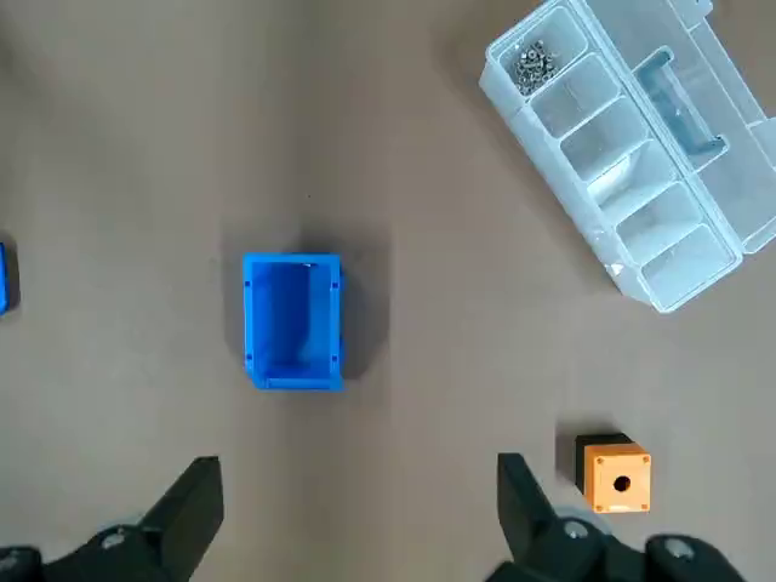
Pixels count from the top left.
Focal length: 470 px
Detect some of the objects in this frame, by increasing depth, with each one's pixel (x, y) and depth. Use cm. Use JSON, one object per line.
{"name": "clear plastic organizer box", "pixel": [634, 114], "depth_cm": 50.4}
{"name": "orange and black box", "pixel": [612, 472], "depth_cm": 59.4}
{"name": "blue plastic box", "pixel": [292, 302], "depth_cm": 62.9}

